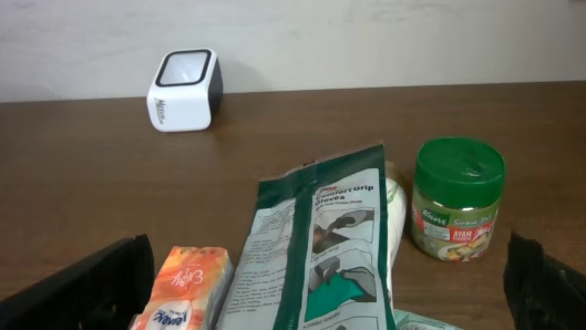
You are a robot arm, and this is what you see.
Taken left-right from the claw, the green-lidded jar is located 102 millimetres to the right.
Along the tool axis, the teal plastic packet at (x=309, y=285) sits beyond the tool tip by 104 millimetres.
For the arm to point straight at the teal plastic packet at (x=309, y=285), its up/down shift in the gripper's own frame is 124 millimetres down.
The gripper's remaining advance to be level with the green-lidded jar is 156 millimetres.
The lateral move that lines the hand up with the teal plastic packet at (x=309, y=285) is 8 millimetres to the left.
